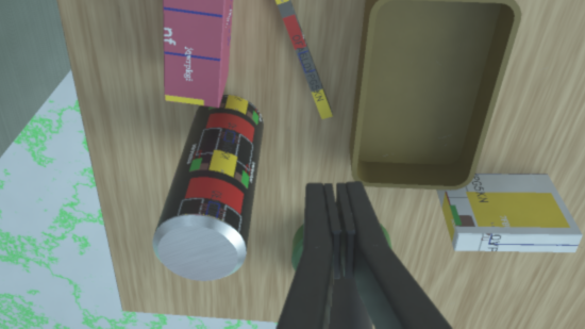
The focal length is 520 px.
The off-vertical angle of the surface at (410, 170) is 0 deg.
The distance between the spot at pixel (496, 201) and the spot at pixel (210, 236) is 23 cm.
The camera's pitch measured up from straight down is 39 deg.
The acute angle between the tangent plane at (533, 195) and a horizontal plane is 90 deg.
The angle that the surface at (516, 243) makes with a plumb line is 90 deg.
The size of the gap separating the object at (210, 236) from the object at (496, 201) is 15 cm.
